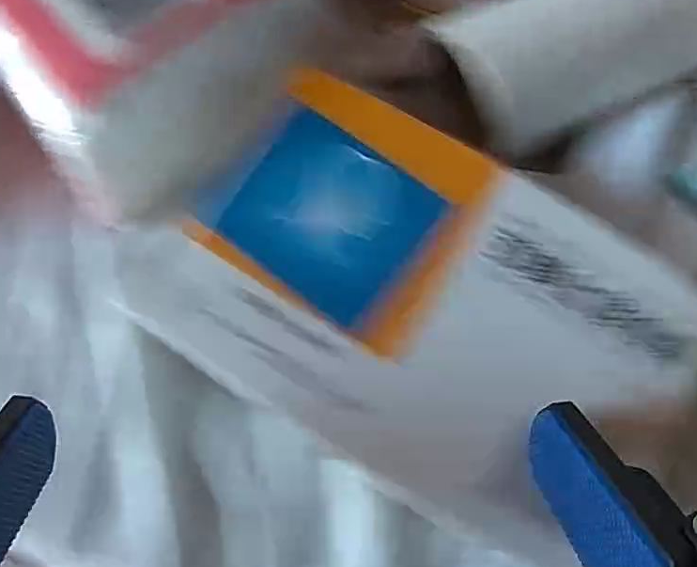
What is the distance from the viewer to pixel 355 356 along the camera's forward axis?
0.128m

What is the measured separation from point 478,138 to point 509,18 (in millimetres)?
38

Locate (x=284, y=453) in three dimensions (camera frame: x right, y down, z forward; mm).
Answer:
(-16, 44, 143)

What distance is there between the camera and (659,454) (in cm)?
12.1

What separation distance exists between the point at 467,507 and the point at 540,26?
0.128 meters

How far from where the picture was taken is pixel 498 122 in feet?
0.515

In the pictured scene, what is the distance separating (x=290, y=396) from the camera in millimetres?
126

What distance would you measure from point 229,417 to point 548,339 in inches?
3.23

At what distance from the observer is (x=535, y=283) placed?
131mm

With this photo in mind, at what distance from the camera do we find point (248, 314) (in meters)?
0.133

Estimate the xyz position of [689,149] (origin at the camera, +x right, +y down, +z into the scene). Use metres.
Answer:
(0.110, -0.039, 0.157)

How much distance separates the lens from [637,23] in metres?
0.148

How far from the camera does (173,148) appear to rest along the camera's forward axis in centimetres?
14.4

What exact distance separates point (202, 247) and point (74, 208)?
6.8 centimetres

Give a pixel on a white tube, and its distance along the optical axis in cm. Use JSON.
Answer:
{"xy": [580, 45], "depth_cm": 14.9}
